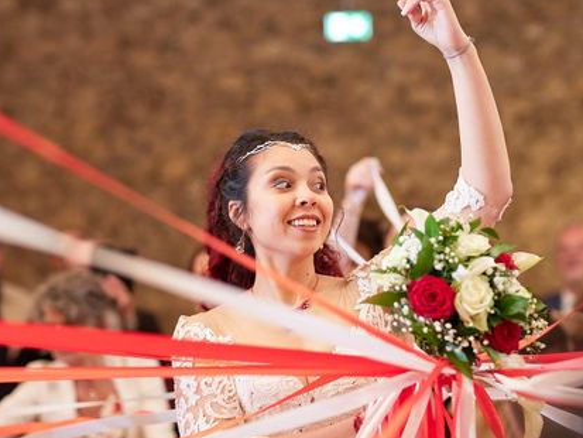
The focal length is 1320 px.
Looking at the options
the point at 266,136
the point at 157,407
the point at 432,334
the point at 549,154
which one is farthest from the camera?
the point at 549,154

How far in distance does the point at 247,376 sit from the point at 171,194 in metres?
6.13

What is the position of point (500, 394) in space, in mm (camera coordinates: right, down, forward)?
(428, 360, 2698)

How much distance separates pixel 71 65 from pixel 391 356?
6.68 meters

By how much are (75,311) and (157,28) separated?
14.7 feet

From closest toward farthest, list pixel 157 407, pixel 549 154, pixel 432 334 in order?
pixel 432 334 < pixel 157 407 < pixel 549 154

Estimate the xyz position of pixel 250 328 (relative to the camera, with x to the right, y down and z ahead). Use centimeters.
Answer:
(-9, 25, 297)

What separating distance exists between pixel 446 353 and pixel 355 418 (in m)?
0.22

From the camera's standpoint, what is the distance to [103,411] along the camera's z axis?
4.60 meters

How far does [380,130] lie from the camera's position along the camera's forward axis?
8981 mm

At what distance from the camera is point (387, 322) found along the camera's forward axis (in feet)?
9.43

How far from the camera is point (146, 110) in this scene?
353 inches

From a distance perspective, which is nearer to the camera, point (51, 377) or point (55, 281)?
point (51, 377)

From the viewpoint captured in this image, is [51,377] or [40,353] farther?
[40,353]

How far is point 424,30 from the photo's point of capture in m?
2.81

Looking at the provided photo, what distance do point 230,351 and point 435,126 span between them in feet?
21.9

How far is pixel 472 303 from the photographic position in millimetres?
2520

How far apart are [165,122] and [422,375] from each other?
21.3ft

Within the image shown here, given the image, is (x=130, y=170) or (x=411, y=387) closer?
(x=411, y=387)

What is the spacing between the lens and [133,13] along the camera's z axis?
29.5ft

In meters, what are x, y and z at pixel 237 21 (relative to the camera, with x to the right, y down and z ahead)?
(-0.37, -1.35, 9.04)

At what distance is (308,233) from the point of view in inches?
115

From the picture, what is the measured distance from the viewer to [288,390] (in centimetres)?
286
